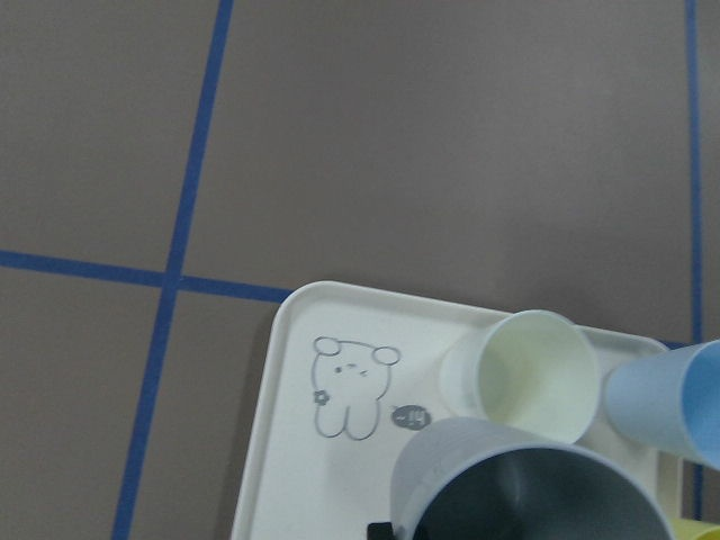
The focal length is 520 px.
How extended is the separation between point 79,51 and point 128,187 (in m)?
0.10

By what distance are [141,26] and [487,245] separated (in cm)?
29.1

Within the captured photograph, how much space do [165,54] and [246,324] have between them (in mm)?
197

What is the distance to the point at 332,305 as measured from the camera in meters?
0.35

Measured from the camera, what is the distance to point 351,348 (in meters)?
0.35

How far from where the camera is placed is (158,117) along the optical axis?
355 mm

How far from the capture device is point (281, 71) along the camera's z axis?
0.38m

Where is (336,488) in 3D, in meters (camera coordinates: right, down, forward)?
(-0.015, 0.137, 0.333)

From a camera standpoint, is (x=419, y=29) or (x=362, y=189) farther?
(x=419, y=29)

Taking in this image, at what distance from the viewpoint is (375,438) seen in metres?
0.34

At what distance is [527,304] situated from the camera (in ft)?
1.26

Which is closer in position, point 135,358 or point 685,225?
point 135,358

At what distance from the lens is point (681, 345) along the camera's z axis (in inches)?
15.96

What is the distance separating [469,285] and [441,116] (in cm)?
13.2

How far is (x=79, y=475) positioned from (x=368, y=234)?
0.23 m

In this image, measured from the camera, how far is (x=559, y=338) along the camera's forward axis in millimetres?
308

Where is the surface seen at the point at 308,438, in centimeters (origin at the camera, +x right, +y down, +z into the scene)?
(-3.3, 10.6, 33.5)

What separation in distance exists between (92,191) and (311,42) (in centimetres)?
18.8

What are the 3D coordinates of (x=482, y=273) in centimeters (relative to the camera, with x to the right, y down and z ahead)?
(8.9, 0.1, 38.3)

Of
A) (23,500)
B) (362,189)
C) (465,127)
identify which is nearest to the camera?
(23,500)

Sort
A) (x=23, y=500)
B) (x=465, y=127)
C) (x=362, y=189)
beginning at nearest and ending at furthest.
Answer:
(x=23, y=500), (x=362, y=189), (x=465, y=127)

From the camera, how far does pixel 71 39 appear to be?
35.2 cm

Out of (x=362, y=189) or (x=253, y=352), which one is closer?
(x=253, y=352)
